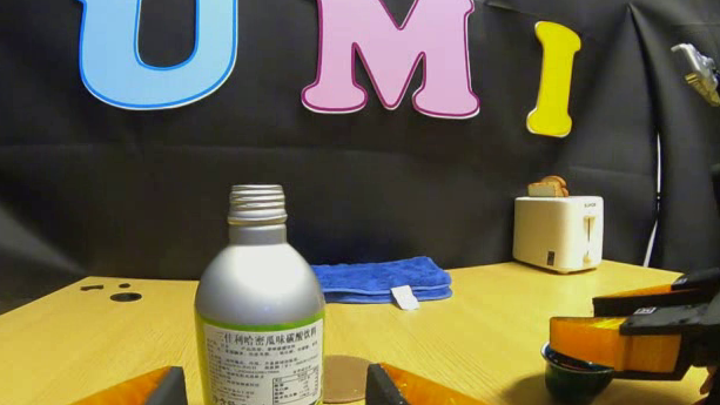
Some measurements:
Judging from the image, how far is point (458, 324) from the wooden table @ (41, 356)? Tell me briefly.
The distance is about 494 millimetres.

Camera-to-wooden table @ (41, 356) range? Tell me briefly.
I'd estimate 255 millimetres.

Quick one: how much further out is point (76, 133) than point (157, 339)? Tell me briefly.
Point (76, 133) is farther by 119 millimetres.

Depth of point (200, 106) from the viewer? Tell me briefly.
Depth: 542 millimetres.

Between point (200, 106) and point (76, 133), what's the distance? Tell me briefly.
224 millimetres or so.

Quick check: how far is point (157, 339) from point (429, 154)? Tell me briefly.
Roughly 556 millimetres.

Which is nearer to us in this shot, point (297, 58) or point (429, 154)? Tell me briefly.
Point (297, 58) is closest.

